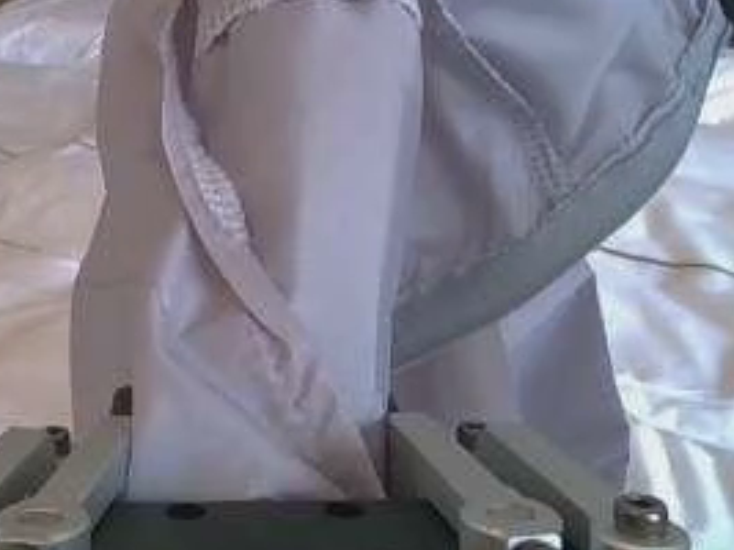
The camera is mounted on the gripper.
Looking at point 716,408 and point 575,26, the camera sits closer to point 575,26.
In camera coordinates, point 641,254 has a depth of 1086mm.
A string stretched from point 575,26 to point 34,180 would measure 1130mm.
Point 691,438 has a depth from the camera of 896mm.
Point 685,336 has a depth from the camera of 986mm.
